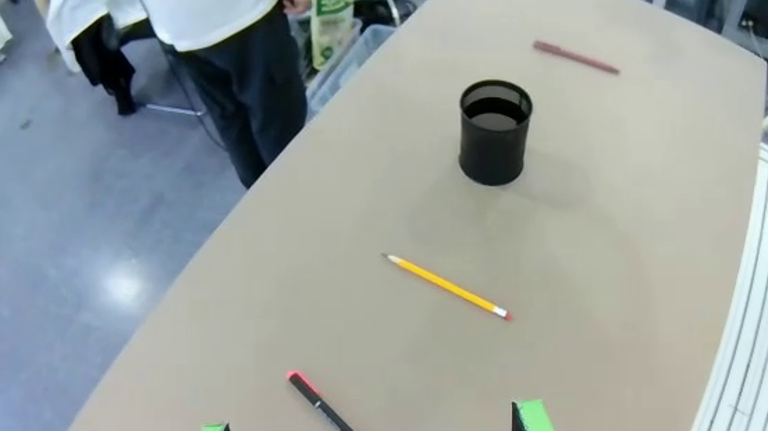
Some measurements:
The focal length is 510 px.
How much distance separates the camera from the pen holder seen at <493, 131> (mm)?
515 millimetres or so.

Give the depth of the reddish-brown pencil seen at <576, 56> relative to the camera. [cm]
67.9 centimetres from the camera.

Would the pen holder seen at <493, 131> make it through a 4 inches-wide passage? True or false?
true

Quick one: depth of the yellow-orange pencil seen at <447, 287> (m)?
It's 0.546 metres away.

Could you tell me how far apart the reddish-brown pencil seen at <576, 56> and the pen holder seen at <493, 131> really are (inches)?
They're about 12.3 inches apart.

